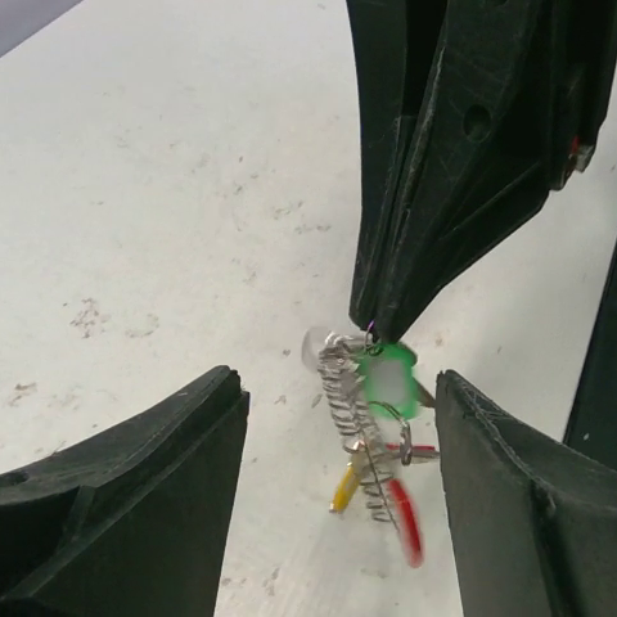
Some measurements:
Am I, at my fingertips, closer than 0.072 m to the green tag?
Yes.
